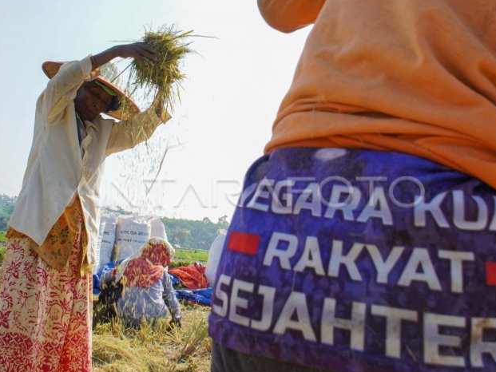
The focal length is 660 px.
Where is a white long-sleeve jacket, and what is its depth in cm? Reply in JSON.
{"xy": [65, 156], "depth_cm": 290.6}
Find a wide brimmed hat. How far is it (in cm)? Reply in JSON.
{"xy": [122, 97], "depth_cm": 313.5}
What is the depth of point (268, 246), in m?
1.532
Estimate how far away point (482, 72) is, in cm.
154.1
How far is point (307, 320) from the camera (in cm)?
149.5
